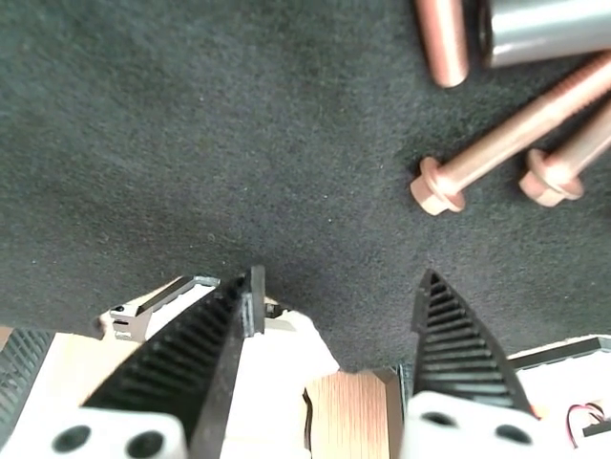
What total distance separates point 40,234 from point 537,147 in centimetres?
19.6

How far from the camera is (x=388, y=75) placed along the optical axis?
0.116m

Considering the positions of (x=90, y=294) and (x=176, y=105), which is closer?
(x=176, y=105)

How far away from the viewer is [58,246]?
19.6 centimetres

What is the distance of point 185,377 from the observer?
88mm

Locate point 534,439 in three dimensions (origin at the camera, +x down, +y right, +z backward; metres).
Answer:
(0.036, 0.039, -0.071)

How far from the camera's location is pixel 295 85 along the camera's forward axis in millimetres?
122

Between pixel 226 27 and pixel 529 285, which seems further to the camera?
pixel 529 285

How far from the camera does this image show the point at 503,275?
177mm

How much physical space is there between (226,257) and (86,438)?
0.116 m

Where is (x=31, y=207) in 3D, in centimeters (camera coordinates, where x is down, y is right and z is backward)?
(-0.6, -10.8, -17.8)

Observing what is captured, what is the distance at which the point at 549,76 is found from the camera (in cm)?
11.2

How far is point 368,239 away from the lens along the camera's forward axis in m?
0.167

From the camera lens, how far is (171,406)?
81mm

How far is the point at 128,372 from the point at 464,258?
0.132 metres

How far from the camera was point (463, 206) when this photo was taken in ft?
0.458

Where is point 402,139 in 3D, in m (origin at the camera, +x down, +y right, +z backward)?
(-0.025, 0.032, -0.131)

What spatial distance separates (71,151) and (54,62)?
35 mm

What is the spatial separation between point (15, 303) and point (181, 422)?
21.5 cm

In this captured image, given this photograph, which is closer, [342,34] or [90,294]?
[342,34]

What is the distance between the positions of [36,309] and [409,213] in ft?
0.704
